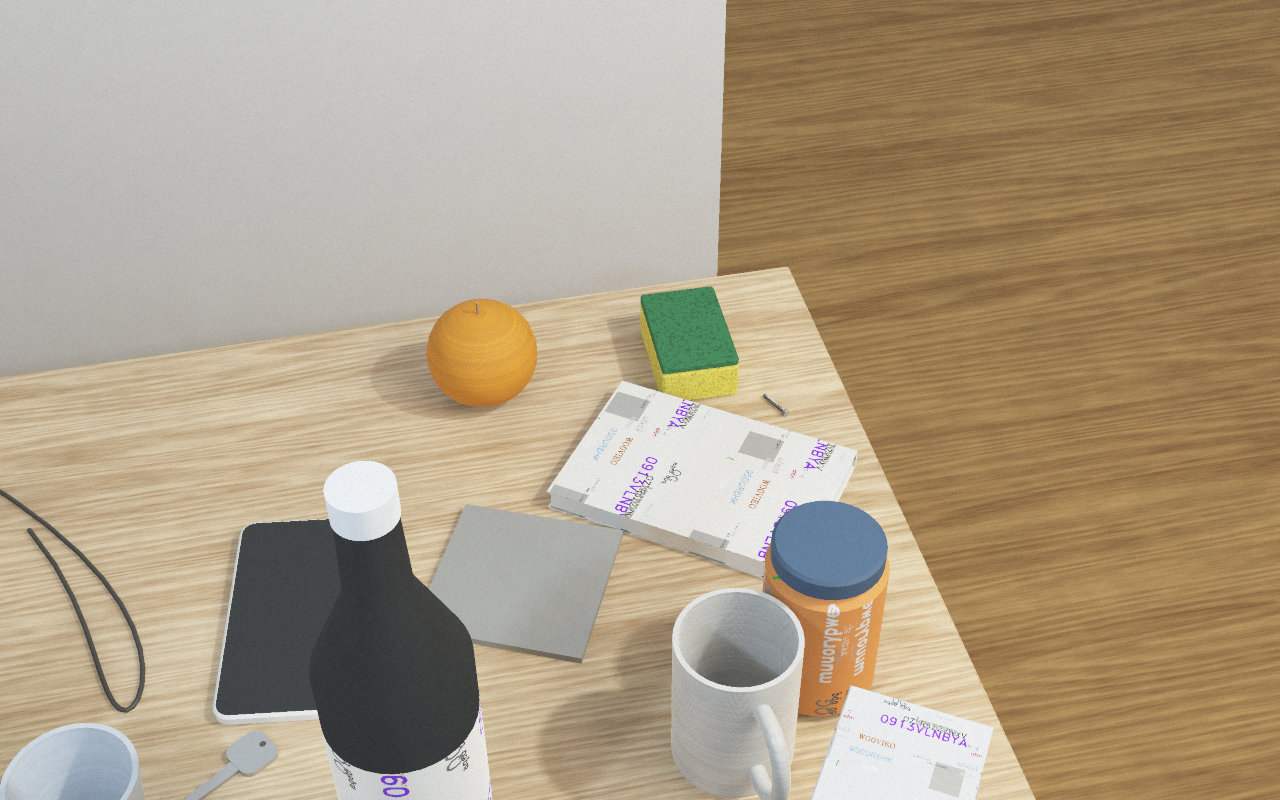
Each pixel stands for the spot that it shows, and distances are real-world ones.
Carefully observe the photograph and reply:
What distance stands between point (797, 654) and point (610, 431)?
0.953 ft

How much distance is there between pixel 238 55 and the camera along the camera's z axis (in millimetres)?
1298

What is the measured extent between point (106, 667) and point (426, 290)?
613 millimetres

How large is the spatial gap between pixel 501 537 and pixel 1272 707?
104.1cm

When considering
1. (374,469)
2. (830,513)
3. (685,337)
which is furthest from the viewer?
(685,337)

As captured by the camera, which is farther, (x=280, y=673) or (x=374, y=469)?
(x=280, y=673)

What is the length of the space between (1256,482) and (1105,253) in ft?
1.536

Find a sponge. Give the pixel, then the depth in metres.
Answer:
(689, 343), 1.128 metres

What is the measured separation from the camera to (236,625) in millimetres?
975

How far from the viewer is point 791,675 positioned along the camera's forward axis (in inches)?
32.92

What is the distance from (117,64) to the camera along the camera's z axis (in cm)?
128.1

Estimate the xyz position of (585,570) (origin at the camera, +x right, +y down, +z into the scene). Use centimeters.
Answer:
(-3.5, 10.9, 101.0)

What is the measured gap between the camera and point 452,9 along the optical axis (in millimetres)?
1312

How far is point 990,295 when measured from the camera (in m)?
2.209

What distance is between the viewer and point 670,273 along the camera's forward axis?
61.03 inches

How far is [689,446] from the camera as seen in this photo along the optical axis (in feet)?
3.536

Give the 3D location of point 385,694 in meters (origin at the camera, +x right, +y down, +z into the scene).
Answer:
(-0.112, 0.130, 0.699)

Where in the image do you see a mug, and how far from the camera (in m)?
(736, 718), 0.841 m

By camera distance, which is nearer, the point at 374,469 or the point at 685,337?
the point at 374,469
